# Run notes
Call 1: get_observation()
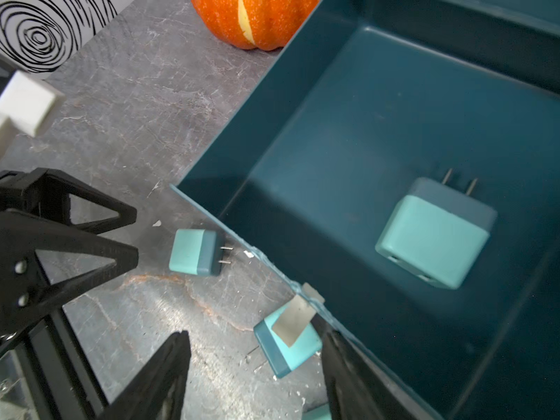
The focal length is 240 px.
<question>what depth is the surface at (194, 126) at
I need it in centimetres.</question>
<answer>30.2cm</answer>
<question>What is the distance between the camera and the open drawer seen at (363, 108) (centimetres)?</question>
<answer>18.6cm</answer>
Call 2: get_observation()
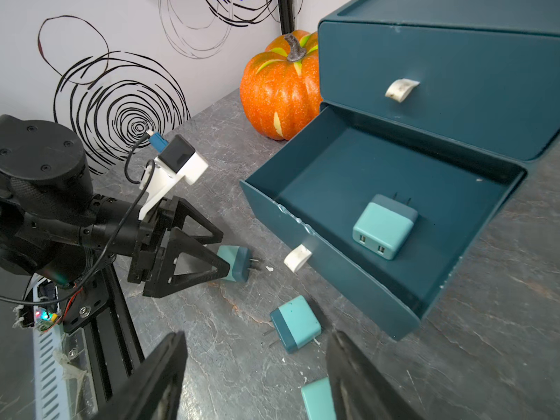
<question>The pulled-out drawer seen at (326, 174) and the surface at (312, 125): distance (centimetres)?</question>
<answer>6.0cm</answer>
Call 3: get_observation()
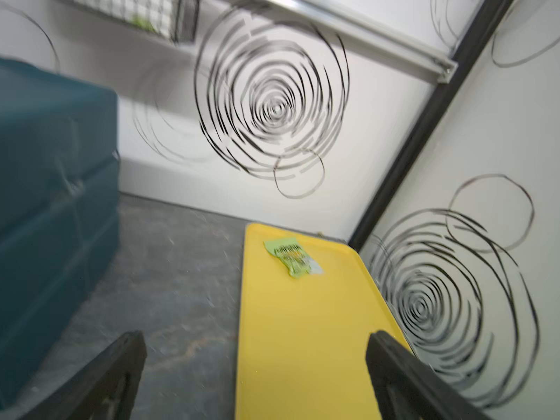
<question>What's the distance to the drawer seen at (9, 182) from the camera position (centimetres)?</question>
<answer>13.5cm</answer>
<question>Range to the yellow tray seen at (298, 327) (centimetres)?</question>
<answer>35.3cm</answer>
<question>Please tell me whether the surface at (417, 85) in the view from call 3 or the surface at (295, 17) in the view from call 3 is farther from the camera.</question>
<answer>the surface at (417, 85) in the view from call 3</answer>
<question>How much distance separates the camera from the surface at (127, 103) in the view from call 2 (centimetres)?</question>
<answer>56.1cm</answer>
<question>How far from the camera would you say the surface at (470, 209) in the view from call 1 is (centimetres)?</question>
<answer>13.5cm</answer>
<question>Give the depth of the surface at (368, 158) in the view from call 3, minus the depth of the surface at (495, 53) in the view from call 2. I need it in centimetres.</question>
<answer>41.8cm</answer>
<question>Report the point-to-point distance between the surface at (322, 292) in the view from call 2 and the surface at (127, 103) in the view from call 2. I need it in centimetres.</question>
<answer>62.1cm</answer>
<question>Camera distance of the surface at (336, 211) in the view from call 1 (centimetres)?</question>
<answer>17.2cm</answer>
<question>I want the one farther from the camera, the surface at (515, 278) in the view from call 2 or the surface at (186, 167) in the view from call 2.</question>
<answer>the surface at (515, 278) in the view from call 2</answer>
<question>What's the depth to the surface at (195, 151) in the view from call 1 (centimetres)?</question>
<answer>28.9cm</answer>
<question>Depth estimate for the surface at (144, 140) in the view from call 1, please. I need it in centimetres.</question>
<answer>30.4cm</answer>
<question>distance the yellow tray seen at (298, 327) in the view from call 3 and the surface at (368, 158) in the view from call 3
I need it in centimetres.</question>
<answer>39.8cm</answer>
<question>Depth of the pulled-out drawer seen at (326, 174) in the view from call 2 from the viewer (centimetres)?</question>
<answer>30.8cm</answer>
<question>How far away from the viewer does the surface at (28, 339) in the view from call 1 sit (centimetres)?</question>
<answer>23.5cm</answer>
